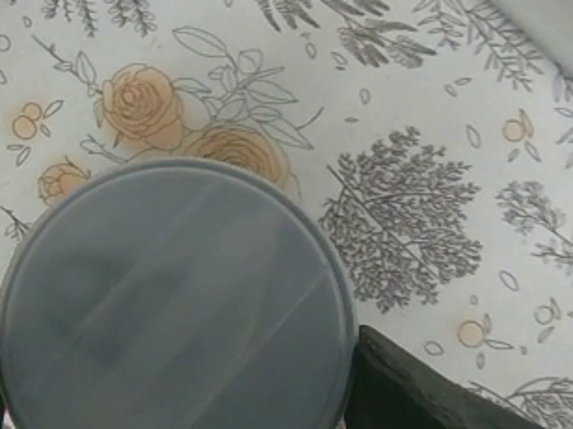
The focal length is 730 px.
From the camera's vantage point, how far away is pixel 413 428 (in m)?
0.11

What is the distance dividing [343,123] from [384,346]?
5.53 inches

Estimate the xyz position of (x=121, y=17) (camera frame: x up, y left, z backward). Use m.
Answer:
(0.070, 0.059, -0.258)

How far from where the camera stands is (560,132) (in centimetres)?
26.9

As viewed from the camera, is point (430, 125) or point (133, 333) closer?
point (133, 333)

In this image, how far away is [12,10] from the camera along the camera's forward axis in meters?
0.25

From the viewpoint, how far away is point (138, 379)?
0.13 m

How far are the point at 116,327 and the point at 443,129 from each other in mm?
165

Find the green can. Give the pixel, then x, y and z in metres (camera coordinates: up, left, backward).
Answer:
[173, 337], at (-0.023, 0.021, -0.132)

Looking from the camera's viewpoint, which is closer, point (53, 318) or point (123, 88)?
point (53, 318)

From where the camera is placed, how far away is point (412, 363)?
0.12 metres

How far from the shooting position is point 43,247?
13.4 cm

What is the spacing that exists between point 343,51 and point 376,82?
16 mm

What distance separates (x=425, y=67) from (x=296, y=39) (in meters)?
0.05

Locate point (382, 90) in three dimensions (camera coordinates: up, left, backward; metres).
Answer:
(0.043, -0.032, -0.264)

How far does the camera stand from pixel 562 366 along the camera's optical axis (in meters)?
0.26

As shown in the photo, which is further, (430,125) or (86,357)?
(430,125)

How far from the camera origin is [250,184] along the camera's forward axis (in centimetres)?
13.8
